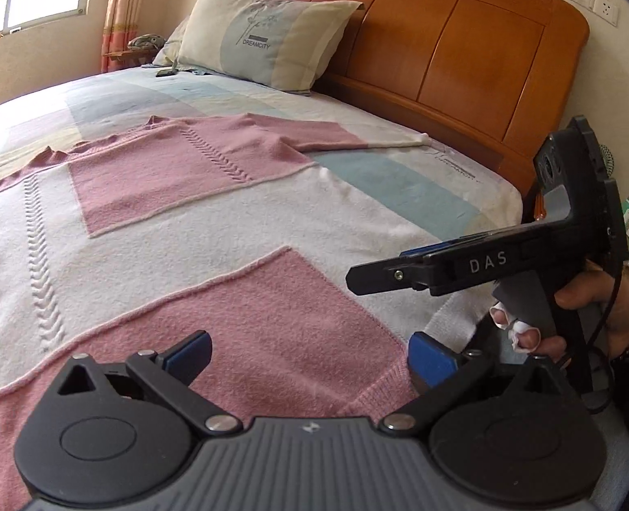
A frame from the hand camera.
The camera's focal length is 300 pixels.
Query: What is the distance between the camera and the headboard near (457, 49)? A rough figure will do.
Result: 61cm
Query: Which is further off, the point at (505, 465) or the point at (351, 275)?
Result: The point at (351, 275)
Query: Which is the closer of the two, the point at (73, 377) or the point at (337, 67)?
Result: The point at (73, 377)
